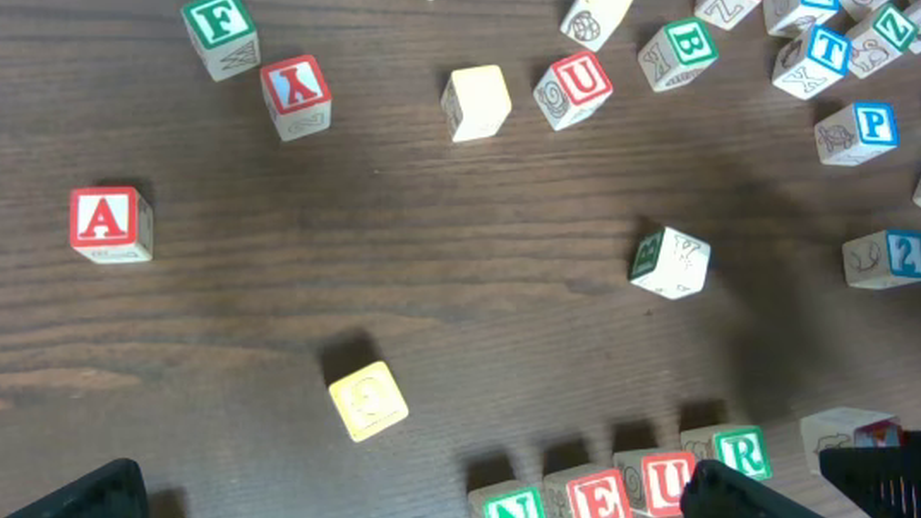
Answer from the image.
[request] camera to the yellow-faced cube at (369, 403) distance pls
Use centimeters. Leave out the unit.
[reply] 26.9
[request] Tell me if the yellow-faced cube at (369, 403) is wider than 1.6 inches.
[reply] no
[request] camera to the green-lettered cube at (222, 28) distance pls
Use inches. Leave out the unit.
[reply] 11.6
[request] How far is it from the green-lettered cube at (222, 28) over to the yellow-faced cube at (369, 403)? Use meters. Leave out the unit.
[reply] 0.212
